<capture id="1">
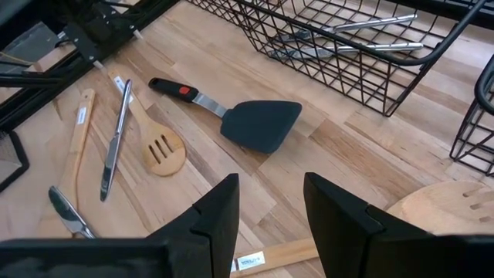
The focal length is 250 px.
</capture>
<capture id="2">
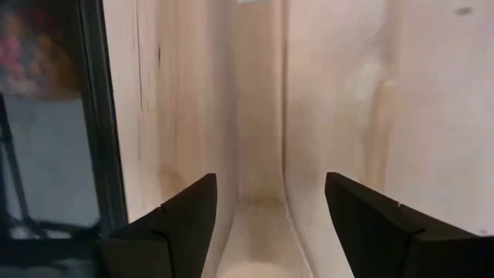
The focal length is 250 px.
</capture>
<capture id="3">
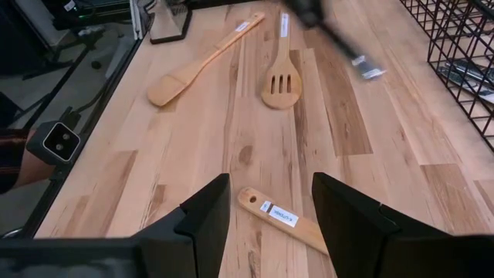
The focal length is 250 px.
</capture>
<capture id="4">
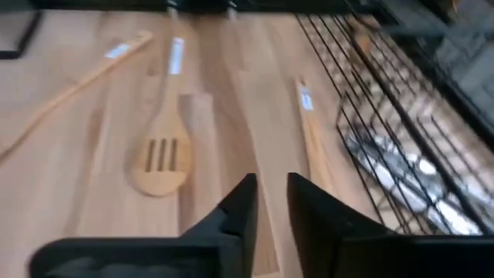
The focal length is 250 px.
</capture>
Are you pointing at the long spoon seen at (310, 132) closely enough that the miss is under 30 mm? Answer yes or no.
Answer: no
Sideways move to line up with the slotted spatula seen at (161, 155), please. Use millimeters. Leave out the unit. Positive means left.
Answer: 109
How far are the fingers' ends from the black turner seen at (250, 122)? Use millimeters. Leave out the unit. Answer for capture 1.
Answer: 231
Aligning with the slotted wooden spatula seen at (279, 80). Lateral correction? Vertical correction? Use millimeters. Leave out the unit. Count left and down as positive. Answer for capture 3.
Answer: [-31, -5]
